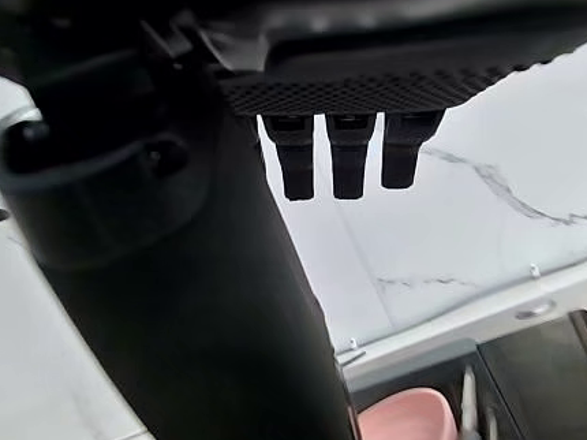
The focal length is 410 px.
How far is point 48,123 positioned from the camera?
51 mm

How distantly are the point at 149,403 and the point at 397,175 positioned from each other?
0.111 m

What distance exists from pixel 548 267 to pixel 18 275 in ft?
2.456

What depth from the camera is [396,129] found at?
119 mm

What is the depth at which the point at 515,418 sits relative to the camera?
25.5 centimetres

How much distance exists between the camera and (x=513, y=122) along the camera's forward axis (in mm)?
397

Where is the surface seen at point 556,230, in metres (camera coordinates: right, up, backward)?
(0.256, -0.010, -0.380)

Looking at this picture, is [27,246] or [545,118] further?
[545,118]

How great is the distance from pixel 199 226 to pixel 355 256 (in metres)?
0.423

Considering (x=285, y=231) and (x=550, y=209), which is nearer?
(x=285, y=231)

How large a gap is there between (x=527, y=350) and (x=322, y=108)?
0.832ft

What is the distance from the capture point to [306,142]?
130mm

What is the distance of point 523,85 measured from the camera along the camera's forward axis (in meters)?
0.393

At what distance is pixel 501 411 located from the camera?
0.847 ft

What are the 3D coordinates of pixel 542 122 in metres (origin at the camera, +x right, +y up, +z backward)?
(0.243, 0.096, -0.386)

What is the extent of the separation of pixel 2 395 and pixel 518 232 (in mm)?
831

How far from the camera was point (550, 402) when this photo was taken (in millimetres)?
246

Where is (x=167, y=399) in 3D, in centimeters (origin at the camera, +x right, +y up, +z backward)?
(-1.8, -2.6, -6.0)

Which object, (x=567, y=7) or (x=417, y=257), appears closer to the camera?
(x=567, y=7)

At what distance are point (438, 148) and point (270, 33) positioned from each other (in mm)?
409

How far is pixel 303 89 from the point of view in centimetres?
7.2
